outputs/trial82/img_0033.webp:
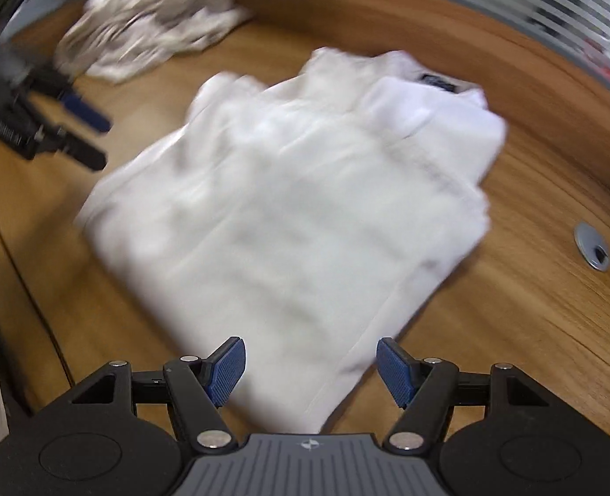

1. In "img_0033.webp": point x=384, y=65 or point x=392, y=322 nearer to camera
point x=392, y=322
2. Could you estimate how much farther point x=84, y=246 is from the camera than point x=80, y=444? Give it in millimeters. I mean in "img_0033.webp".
around 209 millimeters
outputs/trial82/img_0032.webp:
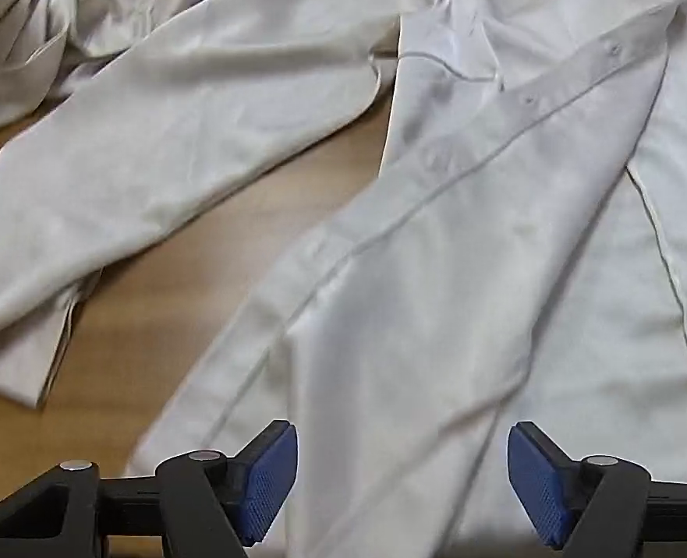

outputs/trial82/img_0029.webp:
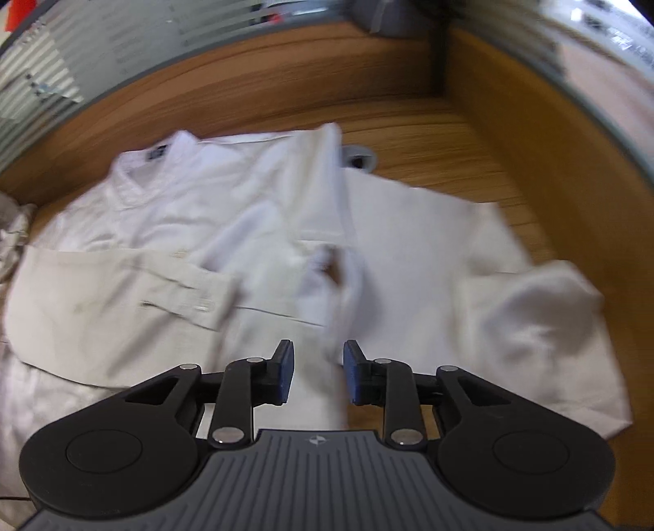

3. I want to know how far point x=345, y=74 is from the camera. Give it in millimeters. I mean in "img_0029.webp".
around 340 millimeters
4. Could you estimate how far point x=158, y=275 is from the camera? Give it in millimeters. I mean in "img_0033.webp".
around 229 millimeters
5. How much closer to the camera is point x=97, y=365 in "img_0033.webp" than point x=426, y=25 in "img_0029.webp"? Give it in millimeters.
71 millimeters
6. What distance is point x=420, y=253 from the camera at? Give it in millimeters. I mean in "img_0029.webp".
around 225 millimeters
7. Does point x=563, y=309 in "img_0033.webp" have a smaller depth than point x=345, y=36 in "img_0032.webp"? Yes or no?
yes
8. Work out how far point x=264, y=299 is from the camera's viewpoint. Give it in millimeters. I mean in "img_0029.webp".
around 219 millimeters
